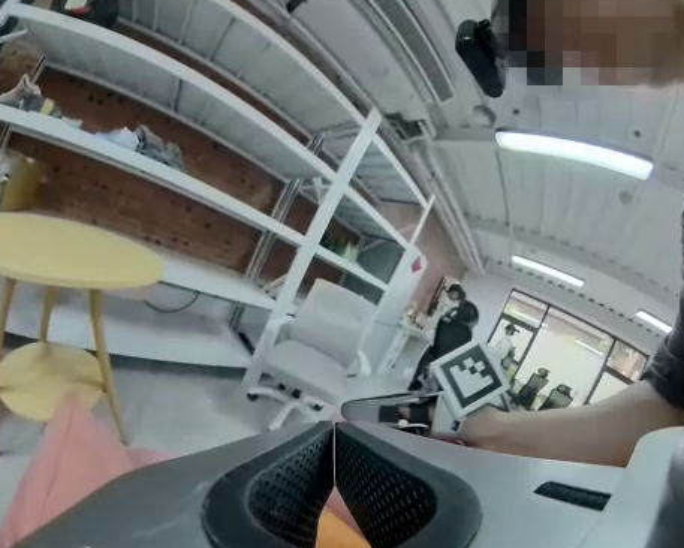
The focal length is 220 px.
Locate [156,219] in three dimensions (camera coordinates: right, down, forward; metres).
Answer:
(-1.209, -0.407, 1.238)

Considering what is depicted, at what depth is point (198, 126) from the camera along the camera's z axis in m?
1.205

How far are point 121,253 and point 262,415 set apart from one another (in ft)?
3.560

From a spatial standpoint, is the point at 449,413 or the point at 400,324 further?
the point at 400,324

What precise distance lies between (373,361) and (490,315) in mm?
3819

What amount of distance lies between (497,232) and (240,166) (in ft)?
12.078

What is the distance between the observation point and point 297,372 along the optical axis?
1.027 metres

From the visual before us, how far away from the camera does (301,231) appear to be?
200.3cm

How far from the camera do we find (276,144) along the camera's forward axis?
1.169 metres

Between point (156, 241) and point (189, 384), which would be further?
point (156, 241)

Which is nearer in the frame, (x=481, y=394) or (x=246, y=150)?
(x=481, y=394)

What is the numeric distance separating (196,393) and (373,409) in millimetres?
1223

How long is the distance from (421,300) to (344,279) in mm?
2289

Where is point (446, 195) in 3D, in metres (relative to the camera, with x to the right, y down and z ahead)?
(1.394, -1.078, 2.902)

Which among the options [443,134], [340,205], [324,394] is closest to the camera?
[324,394]

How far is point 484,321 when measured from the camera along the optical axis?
4723mm

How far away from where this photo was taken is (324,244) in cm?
169.1

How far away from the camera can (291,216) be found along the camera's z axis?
74.63 inches

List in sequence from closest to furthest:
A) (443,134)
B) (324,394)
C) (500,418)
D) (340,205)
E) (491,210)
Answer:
(500,418), (324,394), (340,205), (443,134), (491,210)

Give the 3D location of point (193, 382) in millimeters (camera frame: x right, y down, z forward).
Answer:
(-858, 604, 1050)

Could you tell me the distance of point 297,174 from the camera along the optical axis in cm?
154.3

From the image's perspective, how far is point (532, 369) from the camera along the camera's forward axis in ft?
12.606

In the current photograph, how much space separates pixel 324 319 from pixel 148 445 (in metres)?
1.140
